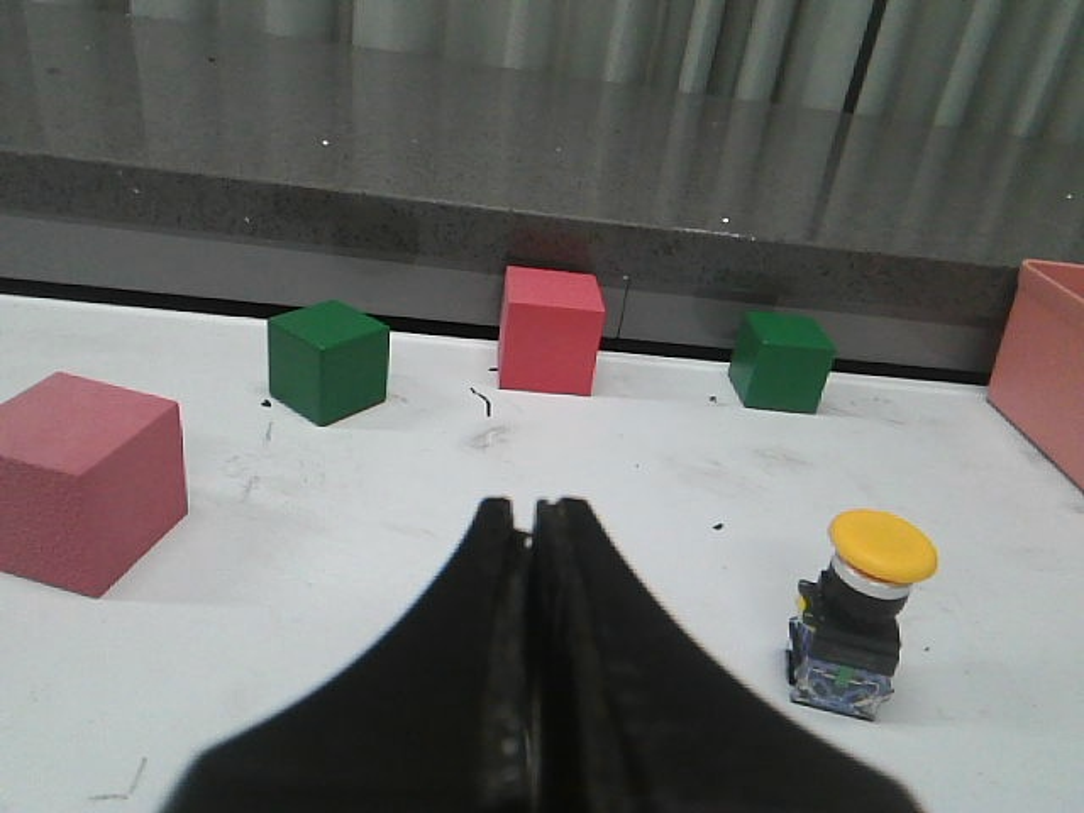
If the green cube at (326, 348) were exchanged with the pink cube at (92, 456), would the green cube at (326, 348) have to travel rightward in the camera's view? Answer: No.
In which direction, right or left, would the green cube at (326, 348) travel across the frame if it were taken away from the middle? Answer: Left.
